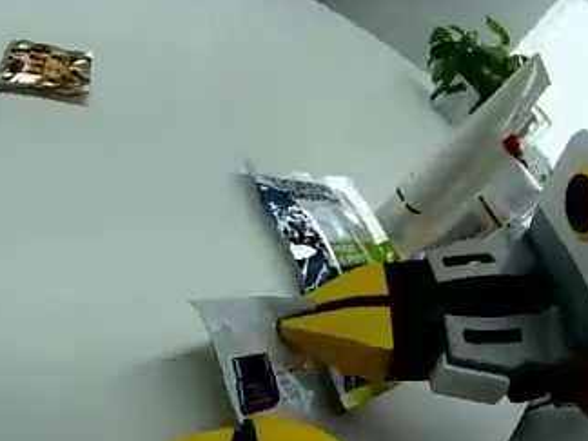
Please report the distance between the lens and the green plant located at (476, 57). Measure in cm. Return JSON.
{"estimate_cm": 90.5}
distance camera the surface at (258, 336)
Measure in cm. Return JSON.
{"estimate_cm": 15.2}
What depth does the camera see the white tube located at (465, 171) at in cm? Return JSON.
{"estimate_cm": 27.3}
